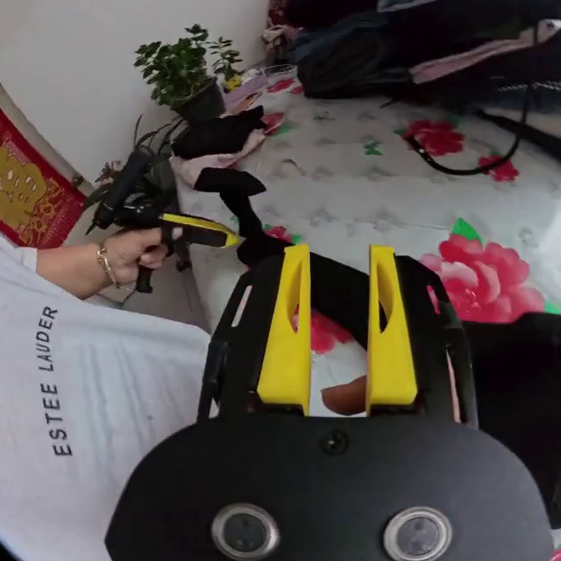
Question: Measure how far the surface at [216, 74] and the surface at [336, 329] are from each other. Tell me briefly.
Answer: It comes to 1.101 metres.

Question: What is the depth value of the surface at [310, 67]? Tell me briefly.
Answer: 0.547 metres.

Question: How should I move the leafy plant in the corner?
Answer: Hold it by the pot and keep it upright so the stems don't get crushed and no soil spills.

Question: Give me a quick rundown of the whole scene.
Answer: A floral-covered surface has dark and pink fabric items lying on it, with a heap of clothing at the back and greenery by the white wall. A person in a white ESTEE LAUDER top stands on the left holding a black and yellow handheld device. A black gripper with yellow jaws fills the foreground.

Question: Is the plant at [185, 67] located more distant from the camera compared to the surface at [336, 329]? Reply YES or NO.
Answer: YES.

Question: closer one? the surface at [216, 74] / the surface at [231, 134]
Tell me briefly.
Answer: The surface at [231, 134] is nearer the lens.

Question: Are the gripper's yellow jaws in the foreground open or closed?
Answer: Open, with a gap between them

